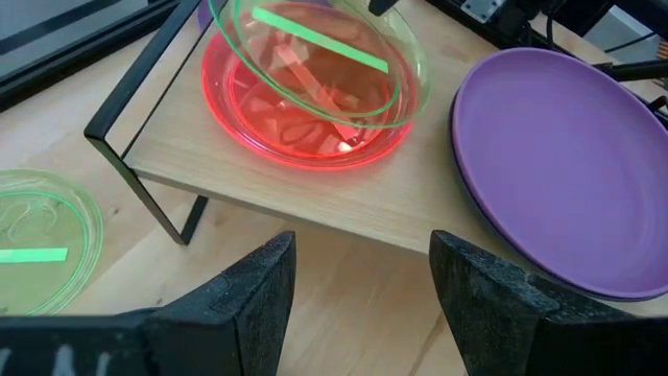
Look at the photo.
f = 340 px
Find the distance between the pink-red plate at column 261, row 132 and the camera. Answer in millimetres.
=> 231
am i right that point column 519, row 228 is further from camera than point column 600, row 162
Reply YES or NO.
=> NO
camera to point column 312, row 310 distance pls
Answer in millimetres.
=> 329
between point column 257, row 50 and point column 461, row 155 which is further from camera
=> point column 257, row 50
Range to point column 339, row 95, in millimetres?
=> 260
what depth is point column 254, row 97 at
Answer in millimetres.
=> 244
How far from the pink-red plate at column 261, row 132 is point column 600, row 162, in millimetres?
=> 272
